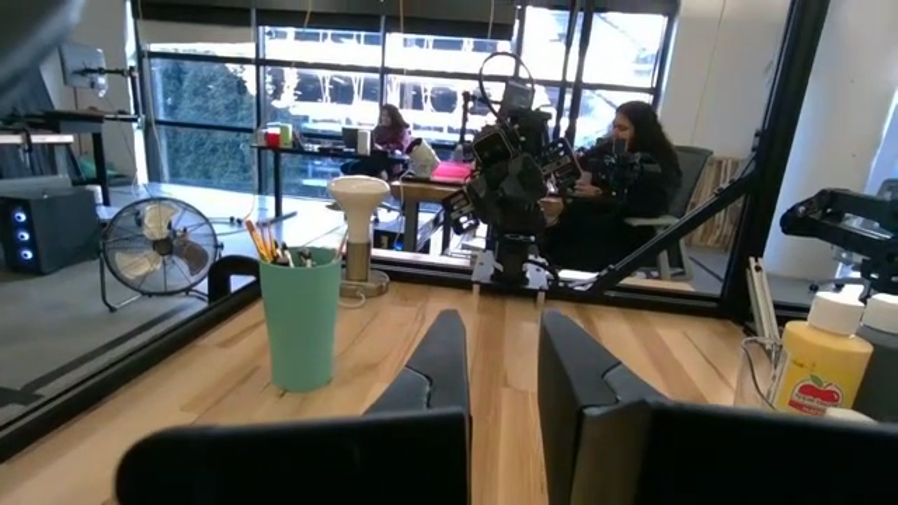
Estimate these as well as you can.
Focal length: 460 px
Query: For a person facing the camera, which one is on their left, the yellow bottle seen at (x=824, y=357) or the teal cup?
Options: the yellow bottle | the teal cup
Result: the yellow bottle
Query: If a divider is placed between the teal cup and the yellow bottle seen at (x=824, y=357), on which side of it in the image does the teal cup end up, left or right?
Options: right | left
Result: left
